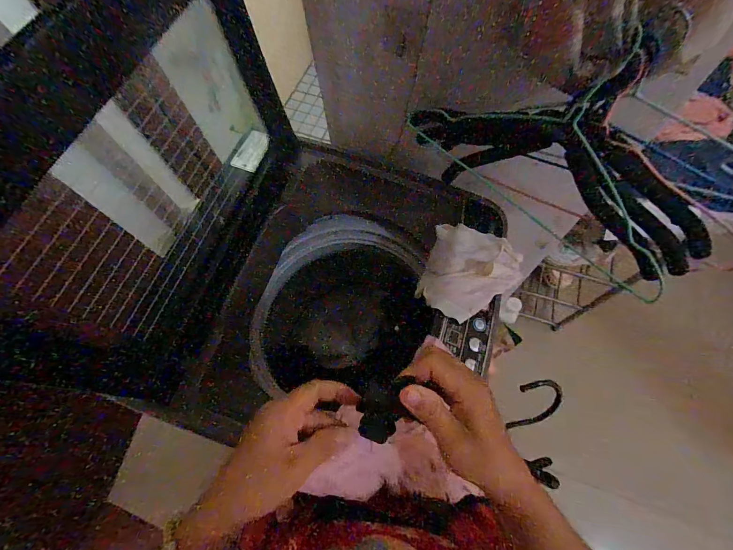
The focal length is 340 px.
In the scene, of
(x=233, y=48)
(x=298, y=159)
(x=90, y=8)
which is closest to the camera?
(x=90, y=8)

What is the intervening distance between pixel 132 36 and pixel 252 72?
17.2 centimetres

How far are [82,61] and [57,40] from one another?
22 millimetres

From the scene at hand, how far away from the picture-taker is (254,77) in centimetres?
46.4

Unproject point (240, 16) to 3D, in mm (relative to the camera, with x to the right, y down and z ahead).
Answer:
(-150, -310, 411)

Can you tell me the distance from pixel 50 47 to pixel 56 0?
0.032 m

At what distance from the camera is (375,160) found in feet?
1.884

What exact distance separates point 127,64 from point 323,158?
293mm

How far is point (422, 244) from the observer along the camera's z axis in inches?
23.62

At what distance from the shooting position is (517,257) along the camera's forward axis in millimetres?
561

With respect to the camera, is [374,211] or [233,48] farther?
[374,211]

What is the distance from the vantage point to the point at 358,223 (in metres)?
0.613

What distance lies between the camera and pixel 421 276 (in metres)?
0.598

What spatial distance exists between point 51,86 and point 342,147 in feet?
1.209

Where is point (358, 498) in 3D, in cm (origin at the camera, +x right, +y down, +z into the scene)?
(-0.7, 21.2, 32.6)

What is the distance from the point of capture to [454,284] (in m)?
0.517

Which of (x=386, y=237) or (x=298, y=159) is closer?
(x=298, y=159)

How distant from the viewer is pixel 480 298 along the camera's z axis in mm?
506

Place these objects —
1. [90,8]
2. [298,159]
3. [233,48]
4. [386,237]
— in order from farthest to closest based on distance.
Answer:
[386,237], [298,159], [233,48], [90,8]

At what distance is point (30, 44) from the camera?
244mm

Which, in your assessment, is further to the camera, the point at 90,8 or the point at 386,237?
the point at 386,237

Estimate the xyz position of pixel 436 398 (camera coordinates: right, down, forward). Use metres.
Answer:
(0.053, 0.092, 0.258)

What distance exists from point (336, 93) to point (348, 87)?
2.1 centimetres
